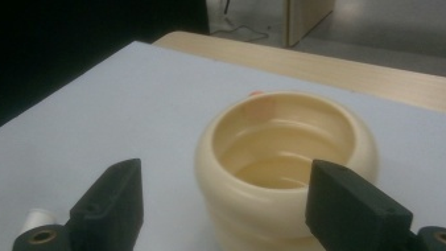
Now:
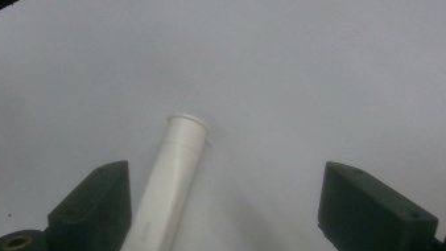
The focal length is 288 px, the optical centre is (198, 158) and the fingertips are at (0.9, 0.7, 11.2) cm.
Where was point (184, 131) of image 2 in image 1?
[35, 219]
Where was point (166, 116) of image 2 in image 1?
[26, 212]
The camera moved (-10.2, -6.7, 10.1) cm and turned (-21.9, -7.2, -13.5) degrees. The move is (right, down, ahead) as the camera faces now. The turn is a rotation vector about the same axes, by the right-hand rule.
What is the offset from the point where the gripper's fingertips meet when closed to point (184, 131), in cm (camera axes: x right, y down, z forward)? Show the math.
Same point in image 1: (35, 219)
Lens distortion: small
Corrected for the turn = (35, 219) rotated by (21.9, 7.2, 13.5) degrees = (81, 74)
Disparity in x = 81 - 184 = -103 px
Pixels from centre = 81 - 198 = -117 px
Depth = (focal length * move right - pixels from centre * move ahead) / disparity = (288 * (-10.2) - (-117) * 10.1) / (-103) = (-2937.6 - (-1181.7)) / (-103) = -1755.9 / (-103) = 17.0 cm
Right of the camera = (x - centre x) * depth / focal length = (184 - 198) * 17.0 / 288 = -0.8 cm
Down from the camera = (y - centre y) * depth / focal length = (131 - 158) * 17.0 / 288 = -1.6 cm
From the fingertips = (right, down, depth) - fingertips = (-0.8, -1.6, 17.0) - (0.9, 0.7, 11.2) = (-1.7, -2.3, 5.8) cm
Between the fingers? no
